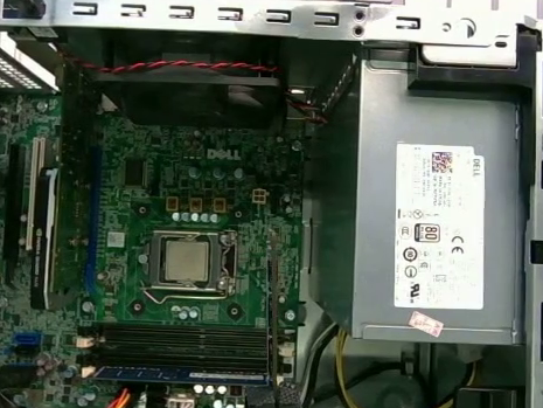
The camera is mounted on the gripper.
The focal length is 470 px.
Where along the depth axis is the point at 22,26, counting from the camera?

8 inches.

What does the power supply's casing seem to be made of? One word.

Metal

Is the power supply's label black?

No, the label is white.

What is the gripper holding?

No gripper is clearly visible.

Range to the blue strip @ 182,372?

13 inches.

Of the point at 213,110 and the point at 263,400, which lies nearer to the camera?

The point at 263,400.

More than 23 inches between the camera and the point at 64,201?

Nope.

